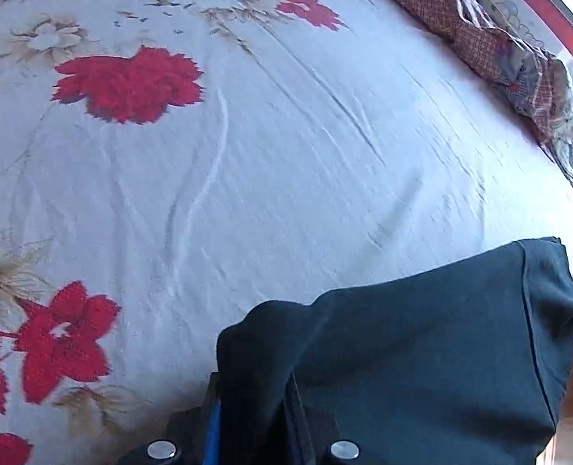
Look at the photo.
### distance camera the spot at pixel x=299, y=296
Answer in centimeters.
19.6 centimetres

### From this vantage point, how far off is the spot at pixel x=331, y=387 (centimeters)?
15.8 centimetres

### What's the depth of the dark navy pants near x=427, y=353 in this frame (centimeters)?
19.5 centimetres

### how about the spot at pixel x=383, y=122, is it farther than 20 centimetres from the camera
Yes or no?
yes

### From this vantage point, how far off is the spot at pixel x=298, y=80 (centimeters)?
29.8 centimetres

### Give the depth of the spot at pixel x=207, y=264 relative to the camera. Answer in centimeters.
17.8 centimetres

